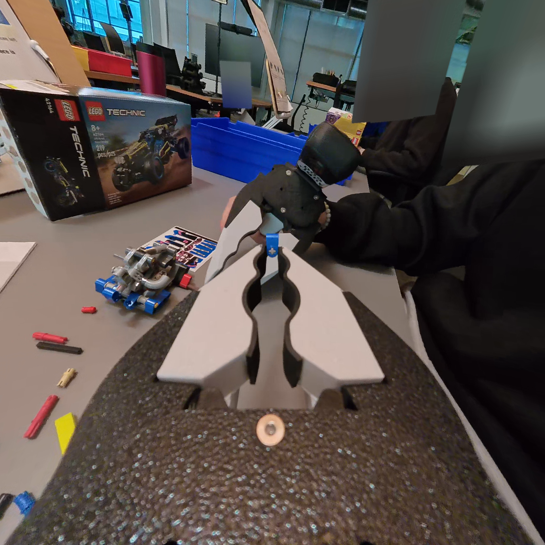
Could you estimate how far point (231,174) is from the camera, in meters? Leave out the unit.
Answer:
0.574
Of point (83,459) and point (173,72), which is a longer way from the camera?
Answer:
point (173,72)
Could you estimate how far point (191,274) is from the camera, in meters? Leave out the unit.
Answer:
0.278
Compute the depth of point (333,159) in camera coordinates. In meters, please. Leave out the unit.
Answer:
0.176
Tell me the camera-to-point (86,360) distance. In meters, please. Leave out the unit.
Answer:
0.179
